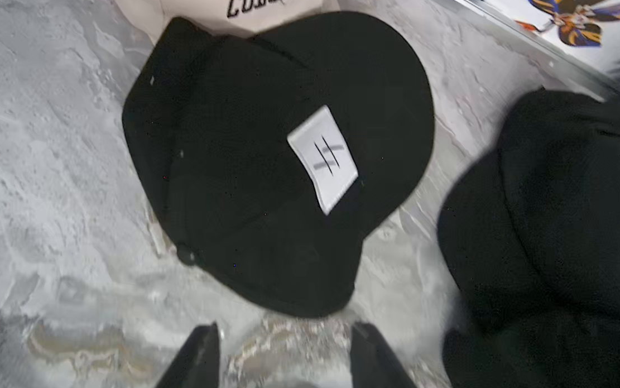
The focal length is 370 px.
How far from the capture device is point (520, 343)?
29.2cm

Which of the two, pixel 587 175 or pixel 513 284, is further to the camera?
pixel 513 284

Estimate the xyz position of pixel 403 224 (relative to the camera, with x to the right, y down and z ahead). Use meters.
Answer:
(0.079, 0.022, 0.337)

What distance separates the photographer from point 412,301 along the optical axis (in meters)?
0.33

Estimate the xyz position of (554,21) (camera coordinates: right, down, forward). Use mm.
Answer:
(296, -198, 449)

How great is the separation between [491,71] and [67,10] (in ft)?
1.33

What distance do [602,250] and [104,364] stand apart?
370mm

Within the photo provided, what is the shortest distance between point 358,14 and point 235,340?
23.8 cm

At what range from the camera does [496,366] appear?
295mm

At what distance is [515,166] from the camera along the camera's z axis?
0.36 metres

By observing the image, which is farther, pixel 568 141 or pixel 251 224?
pixel 568 141

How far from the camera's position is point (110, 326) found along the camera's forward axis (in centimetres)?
24.2

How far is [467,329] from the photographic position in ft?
1.14

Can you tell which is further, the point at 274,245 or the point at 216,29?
the point at 216,29

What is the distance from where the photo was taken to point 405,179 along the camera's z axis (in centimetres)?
30.8

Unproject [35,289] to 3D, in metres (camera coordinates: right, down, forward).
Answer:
(-0.167, 0.053, 0.228)

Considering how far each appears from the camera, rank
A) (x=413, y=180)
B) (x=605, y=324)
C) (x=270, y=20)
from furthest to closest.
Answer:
(x=605, y=324) → (x=413, y=180) → (x=270, y=20)

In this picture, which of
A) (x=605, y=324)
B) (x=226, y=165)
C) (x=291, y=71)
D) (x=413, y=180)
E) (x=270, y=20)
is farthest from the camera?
(x=605, y=324)

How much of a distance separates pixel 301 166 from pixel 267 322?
0.398 feet

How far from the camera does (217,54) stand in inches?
8.55

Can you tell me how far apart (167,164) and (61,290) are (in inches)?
3.97

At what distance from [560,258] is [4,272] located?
1.341 feet

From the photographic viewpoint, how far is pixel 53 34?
0.24m
